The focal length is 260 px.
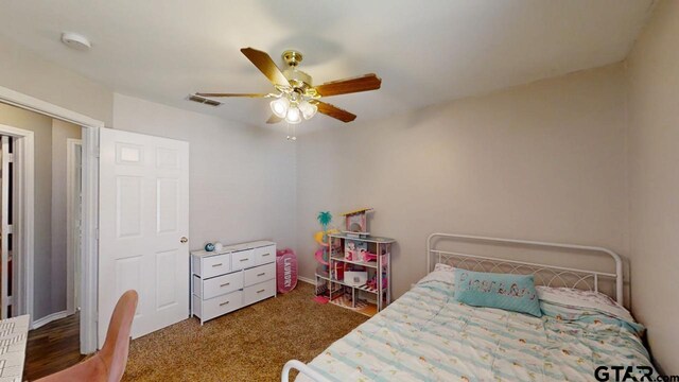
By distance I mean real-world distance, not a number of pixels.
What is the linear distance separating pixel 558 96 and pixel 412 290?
2127 millimetres

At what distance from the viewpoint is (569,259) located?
2182mm

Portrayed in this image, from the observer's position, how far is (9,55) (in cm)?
170

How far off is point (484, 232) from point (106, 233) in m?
3.59

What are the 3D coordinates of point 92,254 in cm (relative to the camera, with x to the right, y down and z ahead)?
(-222, 57, 231)

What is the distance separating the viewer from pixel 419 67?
81.6 inches

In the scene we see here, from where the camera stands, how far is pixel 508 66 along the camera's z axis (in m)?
2.05

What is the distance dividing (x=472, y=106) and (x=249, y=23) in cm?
221

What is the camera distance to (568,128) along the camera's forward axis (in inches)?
86.1

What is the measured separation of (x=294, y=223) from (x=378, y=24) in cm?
329

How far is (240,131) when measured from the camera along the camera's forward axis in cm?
359

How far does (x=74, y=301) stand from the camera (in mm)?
2977

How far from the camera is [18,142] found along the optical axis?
2.54 metres

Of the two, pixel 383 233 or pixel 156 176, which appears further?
pixel 383 233

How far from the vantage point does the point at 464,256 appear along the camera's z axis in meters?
2.67

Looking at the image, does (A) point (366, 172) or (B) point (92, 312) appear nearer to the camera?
(B) point (92, 312)

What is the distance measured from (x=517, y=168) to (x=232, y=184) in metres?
3.32

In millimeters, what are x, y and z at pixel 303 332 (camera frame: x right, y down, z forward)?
(-364, 1451, 2637)

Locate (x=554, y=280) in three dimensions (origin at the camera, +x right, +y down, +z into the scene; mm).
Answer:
(1880, 784, 2252)

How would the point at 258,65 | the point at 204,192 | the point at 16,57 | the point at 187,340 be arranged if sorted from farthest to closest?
the point at 204,192 > the point at 187,340 > the point at 16,57 > the point at 258,65

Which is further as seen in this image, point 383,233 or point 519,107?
point 383,233

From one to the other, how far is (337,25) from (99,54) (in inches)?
70.1

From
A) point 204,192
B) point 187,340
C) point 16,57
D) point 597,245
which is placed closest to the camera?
point 16,57
